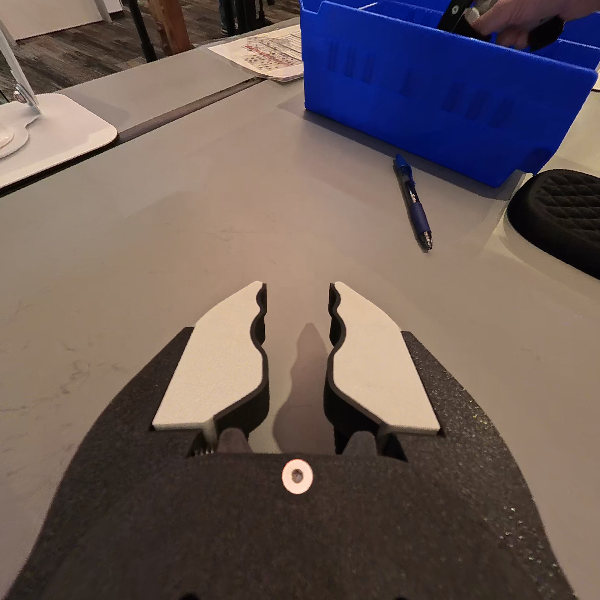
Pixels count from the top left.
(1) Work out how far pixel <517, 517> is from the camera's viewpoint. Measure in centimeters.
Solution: The camera is 4.8 cm from pixel <517, 517>.
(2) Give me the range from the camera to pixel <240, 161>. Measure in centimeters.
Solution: About 28.0 cm.
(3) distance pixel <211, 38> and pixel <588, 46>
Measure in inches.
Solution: Just about 133.6 in.
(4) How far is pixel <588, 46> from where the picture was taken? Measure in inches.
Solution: Somewhere near 11.2 in.
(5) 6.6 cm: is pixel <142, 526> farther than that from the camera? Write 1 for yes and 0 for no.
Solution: 0
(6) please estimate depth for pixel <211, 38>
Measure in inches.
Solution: It's about 97.8 in away.
